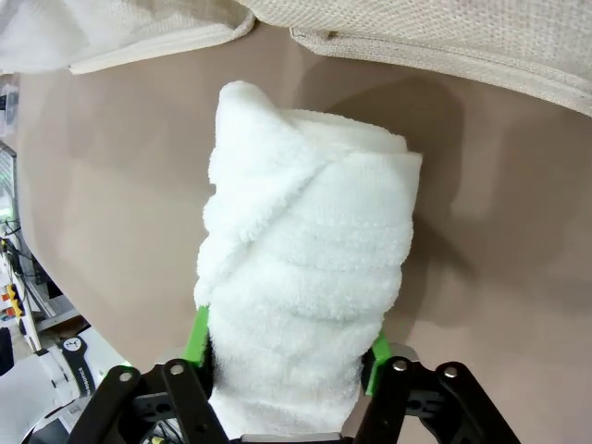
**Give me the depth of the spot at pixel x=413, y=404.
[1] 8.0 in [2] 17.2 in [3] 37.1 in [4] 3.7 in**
[4] 3.7 in

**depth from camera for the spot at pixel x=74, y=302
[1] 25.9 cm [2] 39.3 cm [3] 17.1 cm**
[2] 39.3 cm

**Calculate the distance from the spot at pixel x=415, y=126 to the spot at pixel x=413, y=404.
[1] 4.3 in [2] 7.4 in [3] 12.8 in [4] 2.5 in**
[1] 4.3 in

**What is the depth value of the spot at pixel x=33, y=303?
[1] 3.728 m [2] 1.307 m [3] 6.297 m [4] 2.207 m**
[2] 1.307 m

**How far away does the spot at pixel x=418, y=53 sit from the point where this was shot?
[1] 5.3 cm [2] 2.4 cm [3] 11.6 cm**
[3] 11.6 cm

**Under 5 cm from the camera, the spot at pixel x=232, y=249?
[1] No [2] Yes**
[1] No

